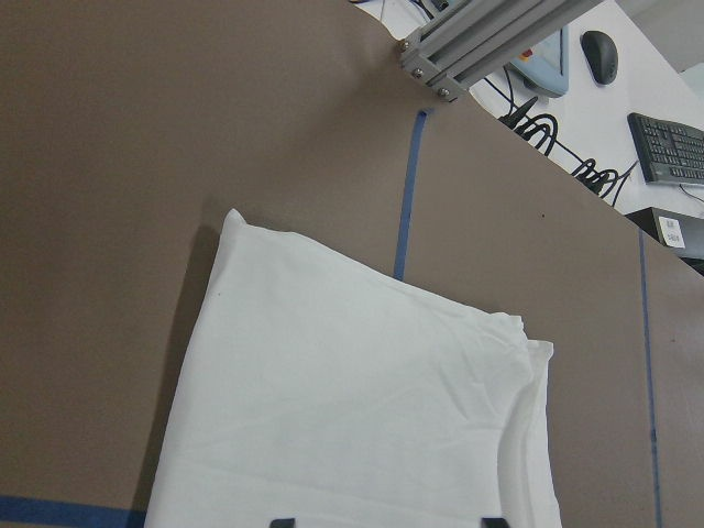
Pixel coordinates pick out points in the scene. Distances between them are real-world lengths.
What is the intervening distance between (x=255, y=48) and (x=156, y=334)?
0.699 ft

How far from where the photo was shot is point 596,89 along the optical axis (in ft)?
3.09

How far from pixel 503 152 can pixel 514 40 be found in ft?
0.45

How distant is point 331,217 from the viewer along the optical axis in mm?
368

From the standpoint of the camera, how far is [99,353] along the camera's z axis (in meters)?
0.26

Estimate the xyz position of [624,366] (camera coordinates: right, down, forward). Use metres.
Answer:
(0.305, 0.112, 0.573)

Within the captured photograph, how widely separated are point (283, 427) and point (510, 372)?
227mm

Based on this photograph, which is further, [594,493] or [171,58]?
[594,493]

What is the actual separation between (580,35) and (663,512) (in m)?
0.81

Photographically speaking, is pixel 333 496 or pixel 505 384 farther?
pixel 505 384

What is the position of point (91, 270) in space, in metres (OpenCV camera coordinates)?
(-0.135, 0.002, 0.264)

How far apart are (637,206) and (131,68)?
0.91m

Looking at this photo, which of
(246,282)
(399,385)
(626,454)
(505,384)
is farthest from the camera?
(626,454)

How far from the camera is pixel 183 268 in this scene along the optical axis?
29.3cm

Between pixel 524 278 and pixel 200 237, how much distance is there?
1.051ft

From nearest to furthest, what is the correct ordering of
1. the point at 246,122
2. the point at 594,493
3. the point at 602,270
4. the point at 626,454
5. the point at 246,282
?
the point at 246,282 < the point at 246,122 < the point at 594,493 < the point at 626,454 < the point at 602,270

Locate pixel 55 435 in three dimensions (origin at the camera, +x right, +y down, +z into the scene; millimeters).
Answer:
(-138, 78, 237)

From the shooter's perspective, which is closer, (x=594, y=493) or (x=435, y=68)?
(x=435, y=68)

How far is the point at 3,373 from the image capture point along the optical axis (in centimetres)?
23.1

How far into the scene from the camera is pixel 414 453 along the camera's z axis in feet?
1.19

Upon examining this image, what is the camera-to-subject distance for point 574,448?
481 mm

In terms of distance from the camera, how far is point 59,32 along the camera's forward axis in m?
0.28

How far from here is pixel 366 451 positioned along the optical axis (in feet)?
1.11
